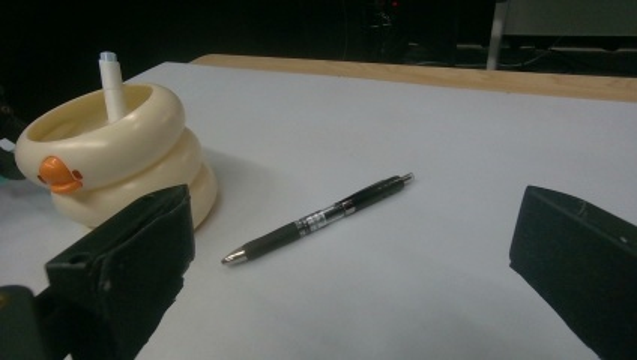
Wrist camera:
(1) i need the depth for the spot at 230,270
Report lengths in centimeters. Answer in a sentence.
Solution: From the lens, the spot at 230,270 is about 21.7 cm away.
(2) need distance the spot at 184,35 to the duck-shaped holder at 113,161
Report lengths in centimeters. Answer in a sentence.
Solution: The distance separating the spot at 184,35 and the duck-shaped holder at 113,161 is roughly 77.3 cm.
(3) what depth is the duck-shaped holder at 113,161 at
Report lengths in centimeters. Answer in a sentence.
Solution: In this image, the depth of the duck-shaped holder at 113,161 is roughly 18.7 cm.
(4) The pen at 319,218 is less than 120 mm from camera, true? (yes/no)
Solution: No
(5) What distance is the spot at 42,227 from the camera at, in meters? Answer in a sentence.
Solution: The spot at 42,227 is at a depth of 0.290 m.
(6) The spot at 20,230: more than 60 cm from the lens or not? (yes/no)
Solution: No
